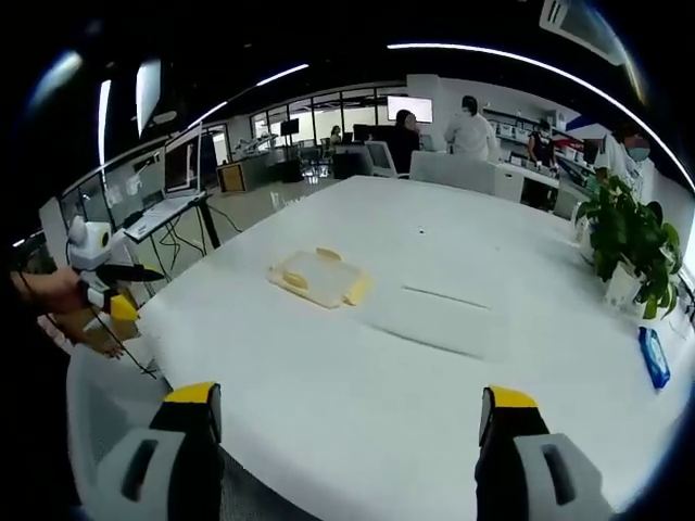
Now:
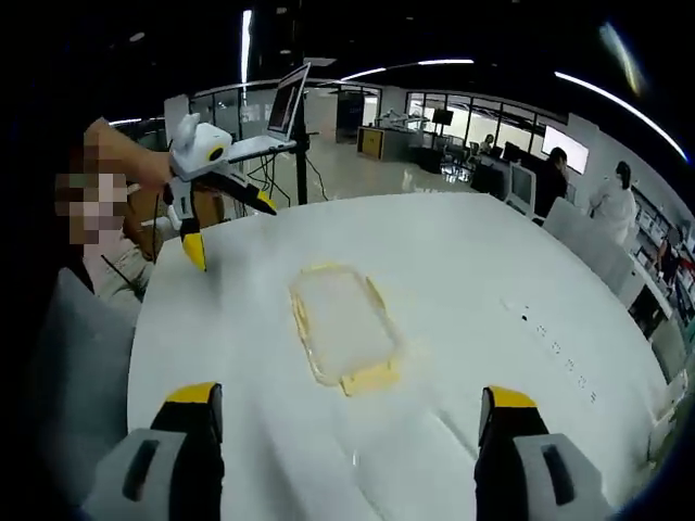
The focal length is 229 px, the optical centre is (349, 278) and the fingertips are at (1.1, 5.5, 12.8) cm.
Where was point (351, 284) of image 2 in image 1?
[309, 258]
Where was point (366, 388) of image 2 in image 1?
[360, 295]
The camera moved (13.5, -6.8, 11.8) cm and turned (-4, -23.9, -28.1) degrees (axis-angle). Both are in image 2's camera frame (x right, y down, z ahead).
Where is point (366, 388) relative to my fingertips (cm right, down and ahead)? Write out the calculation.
Match in image 1: (360, 295)
Lens distortion: small
Without the rotation = (360, 295) rotated by (4, 23.9, 28.1) degrees = (453, 309)
Shift in x = 453 - 366 = 87 px
Pixels from centre = 453 - 349 = 104 px
Depth = (focal length × move right - pixels from centre × move ahead) / shift = (229 × 13.5 - 104 × 11.8) / 87 = (3091.5 - 1227.2) / 87 = 1864.3 / 87 = 21.4 cm
Right of the camera ≈ 1.7 cm
Down from the camera ≈ 11.1 cm
Offset = (right, down, depth) - fingertips = (1.7, 11.1, 21.4) - (1.1, 5.5, 12.8) = (0.6, 5.6, 8.6) cm
Between the fingers? no
